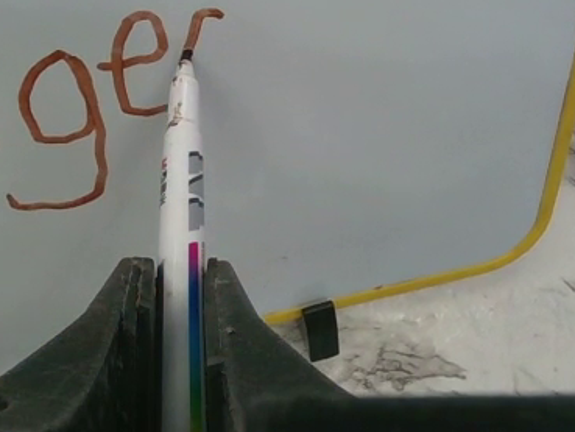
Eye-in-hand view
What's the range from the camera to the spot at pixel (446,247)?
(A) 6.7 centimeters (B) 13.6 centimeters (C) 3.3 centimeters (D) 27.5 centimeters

D

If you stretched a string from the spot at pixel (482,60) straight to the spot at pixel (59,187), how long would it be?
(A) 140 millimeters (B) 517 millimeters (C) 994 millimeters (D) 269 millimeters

A

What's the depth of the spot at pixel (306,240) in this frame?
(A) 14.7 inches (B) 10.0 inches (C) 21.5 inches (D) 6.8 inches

B

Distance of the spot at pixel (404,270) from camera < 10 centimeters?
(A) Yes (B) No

B

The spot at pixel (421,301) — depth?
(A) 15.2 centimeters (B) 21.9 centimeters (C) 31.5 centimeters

C

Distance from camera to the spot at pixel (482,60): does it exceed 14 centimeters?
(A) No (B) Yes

B

